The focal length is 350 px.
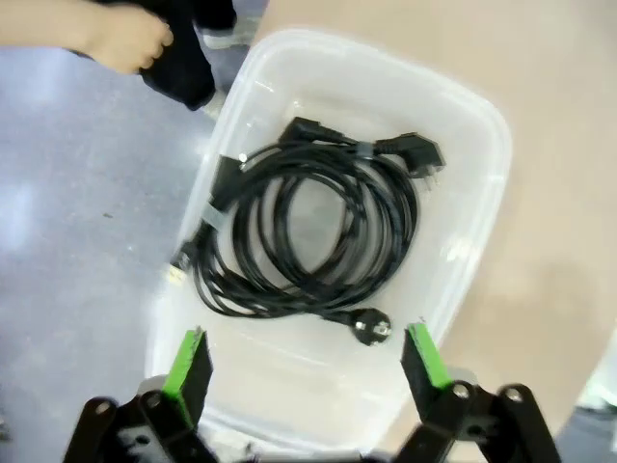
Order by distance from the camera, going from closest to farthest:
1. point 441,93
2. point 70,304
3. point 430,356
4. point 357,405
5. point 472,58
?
point 430,356, point 441,93, point 472,58, point 357,405, point 70,304

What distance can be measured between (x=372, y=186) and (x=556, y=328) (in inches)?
12.44

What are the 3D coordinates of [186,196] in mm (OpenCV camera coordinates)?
(-452, -154, 1241)

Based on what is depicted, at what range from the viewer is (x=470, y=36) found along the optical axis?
31.1 cm

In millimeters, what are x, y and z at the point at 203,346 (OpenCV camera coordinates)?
(-41, 43, 130)

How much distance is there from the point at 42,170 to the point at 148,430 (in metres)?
1.705

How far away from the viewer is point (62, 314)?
1.371m

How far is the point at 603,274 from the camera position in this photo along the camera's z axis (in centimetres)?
34.5

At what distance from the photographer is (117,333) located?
1363 mm

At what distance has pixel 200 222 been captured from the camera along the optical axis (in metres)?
0.241

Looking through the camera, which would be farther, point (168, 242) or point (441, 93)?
point (168, 242)

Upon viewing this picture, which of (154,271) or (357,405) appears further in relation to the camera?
(154,271)

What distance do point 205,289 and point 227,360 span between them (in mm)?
145

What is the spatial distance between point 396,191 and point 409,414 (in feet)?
0.900

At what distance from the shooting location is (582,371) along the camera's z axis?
36.8 cm

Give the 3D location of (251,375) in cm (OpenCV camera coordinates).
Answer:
(-6.5, 15.8, 37.6)

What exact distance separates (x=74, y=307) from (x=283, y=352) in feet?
4.802

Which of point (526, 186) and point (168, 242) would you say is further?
point (168, 242)

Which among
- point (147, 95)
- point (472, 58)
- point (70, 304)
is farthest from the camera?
point (70, 304)

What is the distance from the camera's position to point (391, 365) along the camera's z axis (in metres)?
0.374

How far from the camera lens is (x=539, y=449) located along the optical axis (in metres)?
0.064

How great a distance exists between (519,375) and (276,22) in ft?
1.685

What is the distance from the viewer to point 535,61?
0.309 metres
